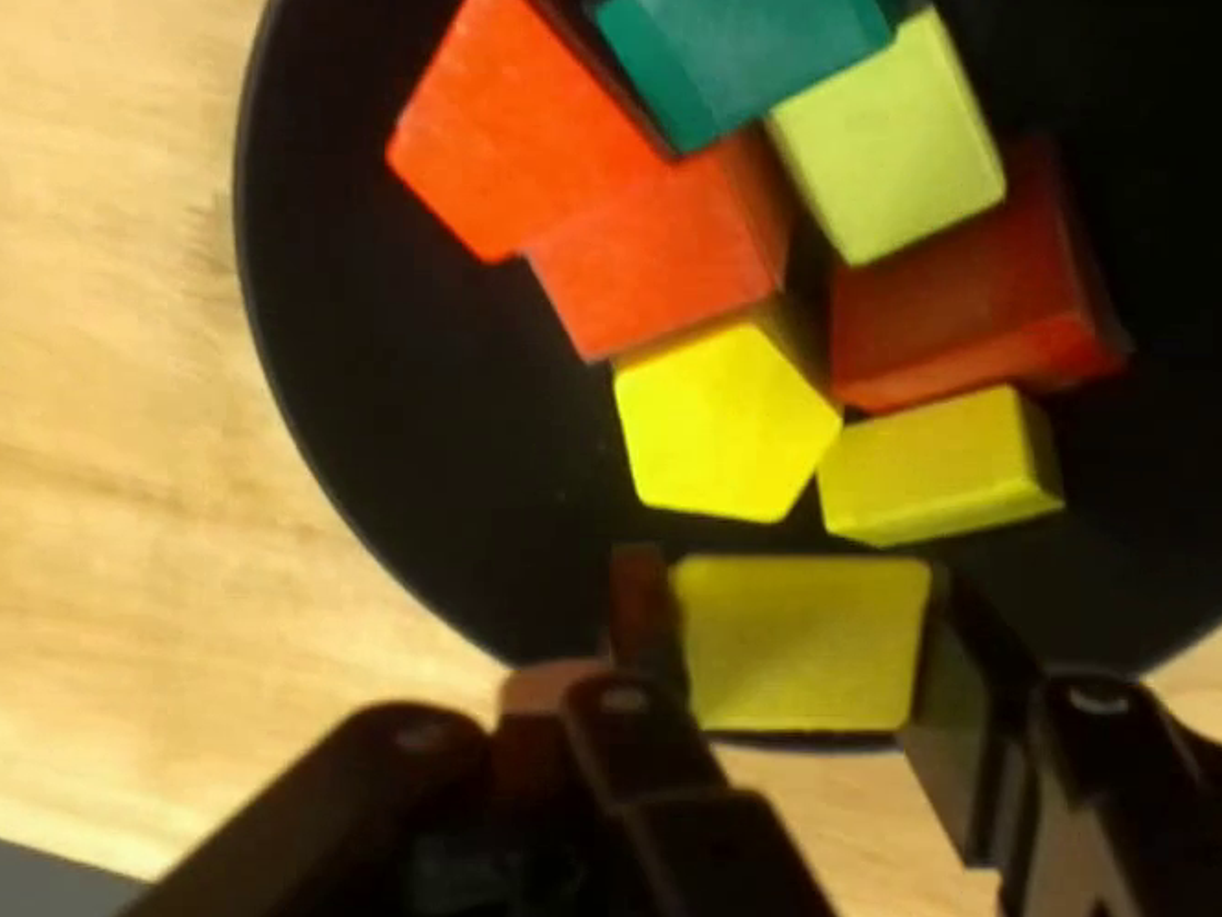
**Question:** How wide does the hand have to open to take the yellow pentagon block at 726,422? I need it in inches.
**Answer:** 1.4in.

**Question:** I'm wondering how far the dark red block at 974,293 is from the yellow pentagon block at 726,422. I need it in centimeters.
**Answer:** 4.6cm.

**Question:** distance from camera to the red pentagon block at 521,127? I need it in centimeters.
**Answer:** 20.5cm.

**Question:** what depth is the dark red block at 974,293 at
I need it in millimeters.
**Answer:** 218mm.

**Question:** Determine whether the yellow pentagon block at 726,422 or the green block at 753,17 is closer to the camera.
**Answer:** The green block.

